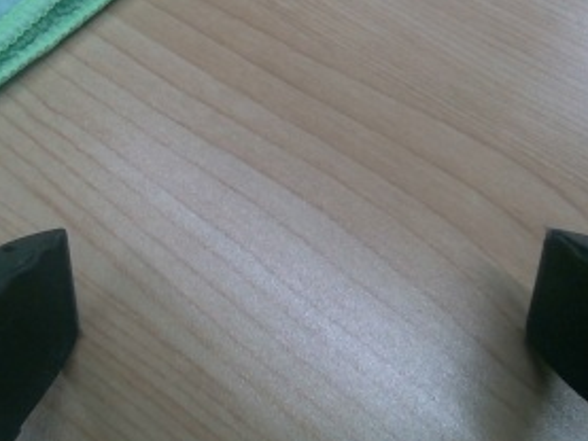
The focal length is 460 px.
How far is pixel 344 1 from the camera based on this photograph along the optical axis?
0.141 meters

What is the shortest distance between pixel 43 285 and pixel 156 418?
35mm

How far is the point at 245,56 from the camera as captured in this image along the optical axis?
0.424 feet

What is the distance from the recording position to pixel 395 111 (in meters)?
0.124

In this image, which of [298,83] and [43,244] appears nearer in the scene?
[43,244]

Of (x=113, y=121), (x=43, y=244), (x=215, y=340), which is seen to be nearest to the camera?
(x=43, y=244)

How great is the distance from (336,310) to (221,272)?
26 mm

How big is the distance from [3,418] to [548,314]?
8.7 cm

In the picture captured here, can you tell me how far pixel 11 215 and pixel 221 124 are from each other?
5.5 cm

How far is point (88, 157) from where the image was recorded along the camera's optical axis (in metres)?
0.111

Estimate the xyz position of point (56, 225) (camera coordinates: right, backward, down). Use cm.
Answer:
(-5.5, -10.3, 0.1)

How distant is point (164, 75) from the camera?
12.4 cm

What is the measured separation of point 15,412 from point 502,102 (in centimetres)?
12.9

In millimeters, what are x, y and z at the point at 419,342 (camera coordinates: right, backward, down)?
(26, -97, 25)

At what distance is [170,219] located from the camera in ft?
0.347

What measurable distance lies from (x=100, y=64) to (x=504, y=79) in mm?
112

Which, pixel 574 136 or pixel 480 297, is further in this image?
pixel 574 136

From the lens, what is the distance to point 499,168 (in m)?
0.117

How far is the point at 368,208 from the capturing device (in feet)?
0.362

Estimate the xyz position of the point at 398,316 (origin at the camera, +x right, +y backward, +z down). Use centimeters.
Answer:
(2.2, -9.9, 2.0)

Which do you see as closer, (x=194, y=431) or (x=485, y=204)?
(x=194, y=431)

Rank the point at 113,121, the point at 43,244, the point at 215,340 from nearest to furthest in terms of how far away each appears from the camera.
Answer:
1. the point at 43,244
2. the point at 215,340
3. the point at 113,121

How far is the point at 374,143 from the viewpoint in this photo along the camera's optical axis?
0.119 m
